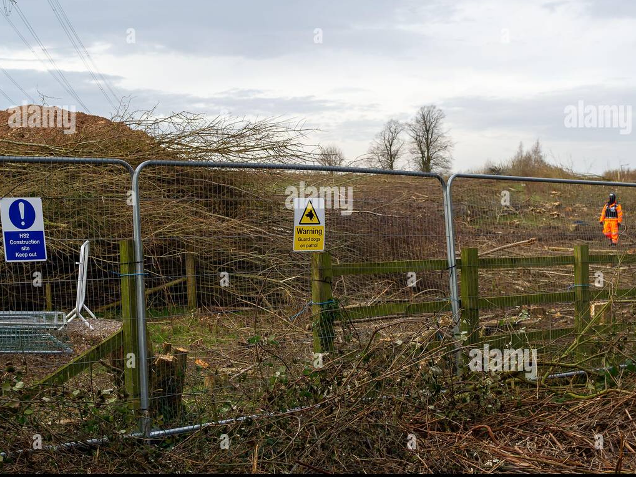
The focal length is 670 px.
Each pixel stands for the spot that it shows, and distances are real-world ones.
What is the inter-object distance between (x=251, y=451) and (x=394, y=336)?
5.23 ft

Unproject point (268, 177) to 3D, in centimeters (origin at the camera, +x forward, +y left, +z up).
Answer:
(725, 53, 67)

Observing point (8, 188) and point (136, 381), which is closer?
point (136, 381)

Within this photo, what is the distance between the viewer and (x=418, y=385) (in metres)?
5.44

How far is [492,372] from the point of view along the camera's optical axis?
577 cm

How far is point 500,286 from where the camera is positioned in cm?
740

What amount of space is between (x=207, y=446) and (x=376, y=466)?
1.21 meters

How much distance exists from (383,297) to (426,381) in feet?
3.22

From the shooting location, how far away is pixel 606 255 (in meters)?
7.50

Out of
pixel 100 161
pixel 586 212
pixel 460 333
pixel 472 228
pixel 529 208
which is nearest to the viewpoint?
pixel 100 161

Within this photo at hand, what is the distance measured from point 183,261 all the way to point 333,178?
94.9 inches

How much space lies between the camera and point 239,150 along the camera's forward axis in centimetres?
1002

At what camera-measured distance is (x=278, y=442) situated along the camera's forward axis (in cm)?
475

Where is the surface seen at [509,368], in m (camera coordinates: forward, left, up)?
(6.06, -1.72, -1.17)

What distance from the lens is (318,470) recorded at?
4528 millimetres

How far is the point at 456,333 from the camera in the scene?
6.06 m

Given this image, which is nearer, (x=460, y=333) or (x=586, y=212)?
(x=460, y=333)

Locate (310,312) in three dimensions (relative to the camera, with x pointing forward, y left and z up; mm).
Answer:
(5639, 63, -619)

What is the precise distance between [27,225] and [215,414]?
192 cm

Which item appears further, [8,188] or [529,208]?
[529,208]

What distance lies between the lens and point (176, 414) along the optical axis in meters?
5.19

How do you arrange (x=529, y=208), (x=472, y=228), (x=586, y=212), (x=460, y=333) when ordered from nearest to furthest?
(x=460, y=333) < (x=472, y=228) < (x=529, y=208) < (x=586, y=212)

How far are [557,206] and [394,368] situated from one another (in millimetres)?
6141
